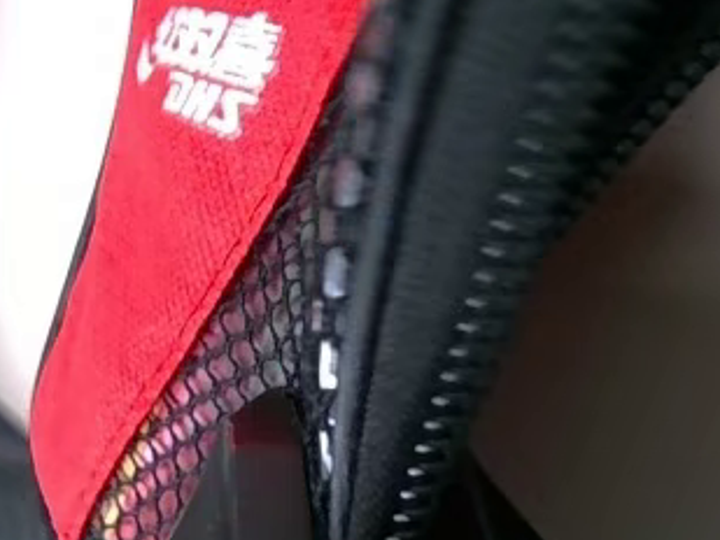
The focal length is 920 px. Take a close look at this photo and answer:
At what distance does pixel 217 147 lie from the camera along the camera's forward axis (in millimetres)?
119

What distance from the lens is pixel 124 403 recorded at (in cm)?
12.5

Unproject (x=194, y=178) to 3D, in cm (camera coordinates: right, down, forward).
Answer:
(-2.2, -1.2, 12.1)

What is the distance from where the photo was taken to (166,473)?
11.8 centimetres

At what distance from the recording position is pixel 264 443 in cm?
7.4

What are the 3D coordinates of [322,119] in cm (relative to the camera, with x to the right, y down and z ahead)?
(-0.5, -1.8, 11.0)

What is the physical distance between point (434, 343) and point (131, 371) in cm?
7.1

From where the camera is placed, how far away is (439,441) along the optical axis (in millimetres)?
64

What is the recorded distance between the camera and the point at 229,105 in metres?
0.121

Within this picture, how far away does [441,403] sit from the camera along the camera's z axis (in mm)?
64

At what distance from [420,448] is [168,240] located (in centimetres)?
6.8

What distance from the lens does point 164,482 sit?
0.390 ft

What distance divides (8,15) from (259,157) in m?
0.214

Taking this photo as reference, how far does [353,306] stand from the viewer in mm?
69

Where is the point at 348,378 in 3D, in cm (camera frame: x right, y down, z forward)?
(-0.1, 0.8, 6.8)
